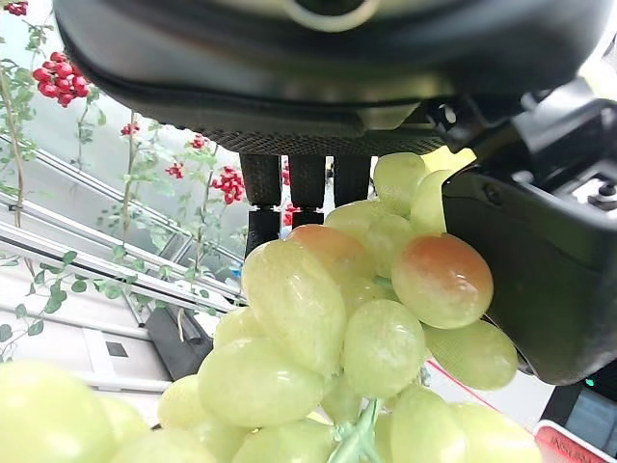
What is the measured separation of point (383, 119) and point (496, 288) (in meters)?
0.05

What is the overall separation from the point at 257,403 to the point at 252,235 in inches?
3.41

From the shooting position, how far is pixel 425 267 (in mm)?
72

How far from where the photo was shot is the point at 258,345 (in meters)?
0.08

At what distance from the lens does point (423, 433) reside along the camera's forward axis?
77 millimetres

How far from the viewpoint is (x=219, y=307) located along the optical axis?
2.571ft

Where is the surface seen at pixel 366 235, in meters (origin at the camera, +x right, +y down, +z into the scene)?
(0.014, -0.002, 0.092)

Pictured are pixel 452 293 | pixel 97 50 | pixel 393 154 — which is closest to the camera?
pixel 97 50

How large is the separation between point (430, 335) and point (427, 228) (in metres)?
0.03

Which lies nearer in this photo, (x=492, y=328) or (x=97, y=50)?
(x=97, y=50)

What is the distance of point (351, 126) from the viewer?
0.193 ft

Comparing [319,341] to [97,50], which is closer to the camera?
[97,50]

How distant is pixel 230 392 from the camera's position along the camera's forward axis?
7.5cm

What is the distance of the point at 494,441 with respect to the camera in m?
0.08

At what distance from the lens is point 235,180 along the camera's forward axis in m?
0.87

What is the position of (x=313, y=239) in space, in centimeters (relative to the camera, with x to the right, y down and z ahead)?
(-0.3, 0.0, 8.6)

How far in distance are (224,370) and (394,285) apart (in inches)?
2.03

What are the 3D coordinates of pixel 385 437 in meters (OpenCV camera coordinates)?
(0.018, 0.057, 0.084)

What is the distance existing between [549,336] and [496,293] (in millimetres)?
14

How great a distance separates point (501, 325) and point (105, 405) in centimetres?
10.2

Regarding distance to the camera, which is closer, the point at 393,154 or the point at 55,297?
the point at 393,154

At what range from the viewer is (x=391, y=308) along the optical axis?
0.07m

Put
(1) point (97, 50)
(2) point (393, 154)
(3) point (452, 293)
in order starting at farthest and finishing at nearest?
(2) point (393, 154), (3) point (452, 293), (1) point (97, 50)
